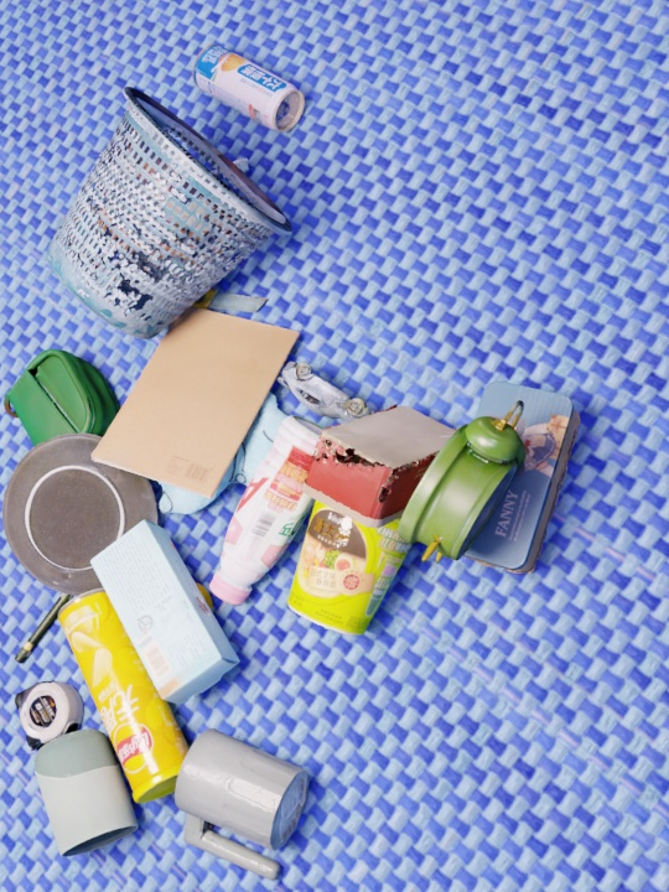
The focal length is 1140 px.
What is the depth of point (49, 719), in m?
1.199
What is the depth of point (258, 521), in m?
1.108
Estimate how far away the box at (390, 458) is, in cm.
104.9
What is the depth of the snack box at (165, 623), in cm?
114.5
